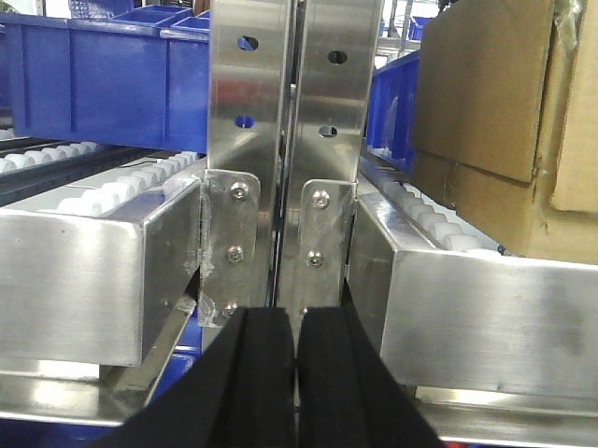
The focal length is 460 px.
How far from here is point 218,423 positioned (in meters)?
0.070

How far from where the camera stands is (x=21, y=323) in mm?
209

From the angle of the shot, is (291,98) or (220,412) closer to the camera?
(220,412)

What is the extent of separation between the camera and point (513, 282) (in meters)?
0.213

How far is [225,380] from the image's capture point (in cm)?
8.1

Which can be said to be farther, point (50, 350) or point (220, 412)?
point (50, 350)

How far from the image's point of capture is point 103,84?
0.692m

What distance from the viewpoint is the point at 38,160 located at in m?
0.588

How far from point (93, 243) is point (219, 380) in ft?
0.476

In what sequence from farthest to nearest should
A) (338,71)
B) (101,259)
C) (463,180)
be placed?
(463,180)
(338,71)
(101,259)

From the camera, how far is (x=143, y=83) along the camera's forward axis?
0.691 m

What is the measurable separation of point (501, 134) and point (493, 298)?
0.521 feet

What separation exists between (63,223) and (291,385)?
0.158 m

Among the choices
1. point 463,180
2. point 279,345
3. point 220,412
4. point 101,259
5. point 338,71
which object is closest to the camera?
point 220,412

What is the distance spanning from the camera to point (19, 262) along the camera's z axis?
0.205 meters

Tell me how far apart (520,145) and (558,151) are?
34mm

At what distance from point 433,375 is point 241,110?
19.5 cm

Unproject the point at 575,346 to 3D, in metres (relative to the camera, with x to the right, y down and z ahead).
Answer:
(0.132, 0.065, 0.212)

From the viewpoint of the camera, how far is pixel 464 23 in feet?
1.427

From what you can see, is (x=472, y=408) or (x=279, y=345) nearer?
(x=279, y=345)

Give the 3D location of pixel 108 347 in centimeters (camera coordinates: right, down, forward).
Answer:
(-8.1, 6.5, 21.1)

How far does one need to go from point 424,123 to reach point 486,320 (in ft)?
1.185

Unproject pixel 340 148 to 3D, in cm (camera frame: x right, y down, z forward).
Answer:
(3.7, -3.9, 32.1)
